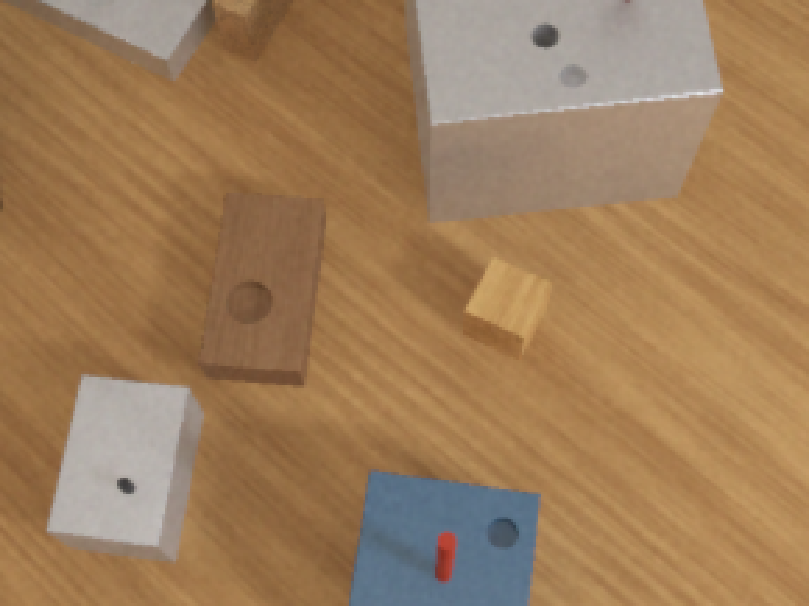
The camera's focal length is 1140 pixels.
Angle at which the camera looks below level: 67 deg
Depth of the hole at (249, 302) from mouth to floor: 0.6 centimeters
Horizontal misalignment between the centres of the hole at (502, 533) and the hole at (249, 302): 13.9 centimeters
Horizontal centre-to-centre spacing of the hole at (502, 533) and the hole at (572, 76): 16.3 centimeters
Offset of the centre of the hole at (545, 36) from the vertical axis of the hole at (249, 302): 13.9 centimeters
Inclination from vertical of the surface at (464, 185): 0 deg
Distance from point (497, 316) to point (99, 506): 16.8 centimeters
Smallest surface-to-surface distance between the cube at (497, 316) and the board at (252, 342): 6.2 centimeters
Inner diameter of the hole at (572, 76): 1.0 centimeters
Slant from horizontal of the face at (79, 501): 0 deg
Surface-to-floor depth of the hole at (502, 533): 0.6 centimeters
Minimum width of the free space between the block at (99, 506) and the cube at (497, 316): 11.1 centimeters
